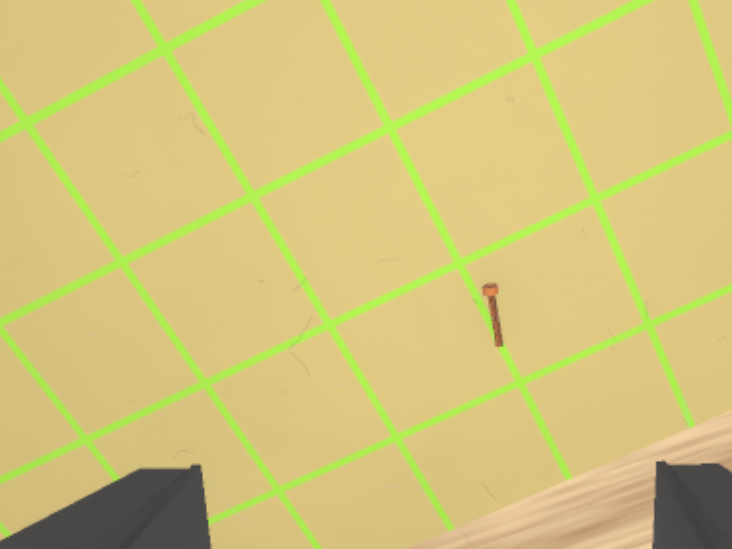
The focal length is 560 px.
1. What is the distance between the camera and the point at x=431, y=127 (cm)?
18.3
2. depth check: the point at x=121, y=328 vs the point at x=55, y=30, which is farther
point at x=121, y=328
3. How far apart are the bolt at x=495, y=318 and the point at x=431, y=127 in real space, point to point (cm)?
7.1
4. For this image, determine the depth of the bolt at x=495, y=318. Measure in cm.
19.6
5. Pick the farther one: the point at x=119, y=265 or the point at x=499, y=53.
point at x=119, y=265
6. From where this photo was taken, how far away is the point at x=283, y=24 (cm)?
18.0
